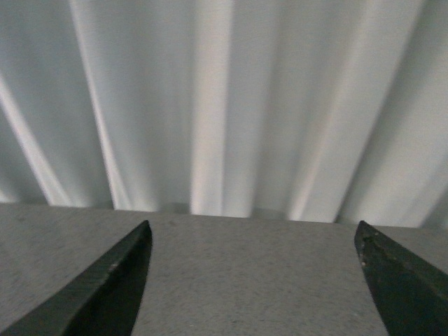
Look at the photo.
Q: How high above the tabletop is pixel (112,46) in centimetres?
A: Around 32.3 cm
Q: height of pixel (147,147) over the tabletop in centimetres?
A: Around 16.1 cm
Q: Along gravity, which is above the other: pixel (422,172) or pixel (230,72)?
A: Pixel (230,72)
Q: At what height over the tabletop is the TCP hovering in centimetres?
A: Around 33.2 cm
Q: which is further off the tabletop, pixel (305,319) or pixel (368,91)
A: Pixel (368,91)
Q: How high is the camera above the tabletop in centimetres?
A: Around 40.8 cm
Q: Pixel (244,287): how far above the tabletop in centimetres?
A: Around 0.0 cm
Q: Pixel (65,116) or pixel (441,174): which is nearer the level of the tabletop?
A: Pixel (441,174)
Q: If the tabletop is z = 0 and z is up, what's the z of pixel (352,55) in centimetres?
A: Around 33.1 cm
